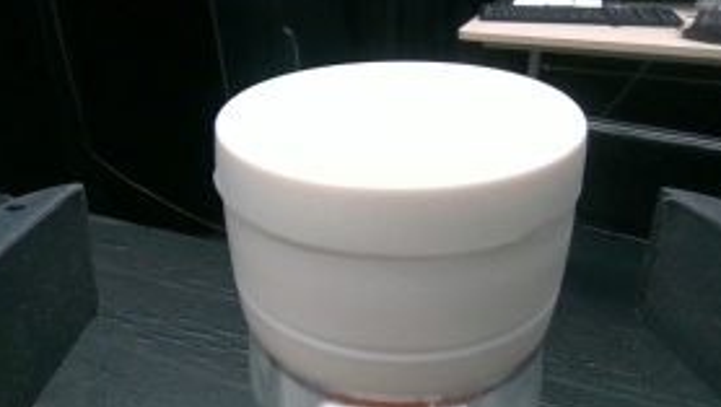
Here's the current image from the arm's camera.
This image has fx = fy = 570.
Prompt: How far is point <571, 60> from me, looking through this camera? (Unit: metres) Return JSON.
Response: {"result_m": 1.99}

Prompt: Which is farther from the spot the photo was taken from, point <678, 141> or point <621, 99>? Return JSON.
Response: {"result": "point <621, 99>"}

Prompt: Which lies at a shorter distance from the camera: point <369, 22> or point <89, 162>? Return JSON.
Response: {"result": "point <89, 162>"}

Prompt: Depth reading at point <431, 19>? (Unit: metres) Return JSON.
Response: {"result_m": 2.27}

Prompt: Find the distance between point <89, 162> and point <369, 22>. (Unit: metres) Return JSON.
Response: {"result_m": 1.44}

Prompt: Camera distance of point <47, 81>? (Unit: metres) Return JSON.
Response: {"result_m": 1.16}

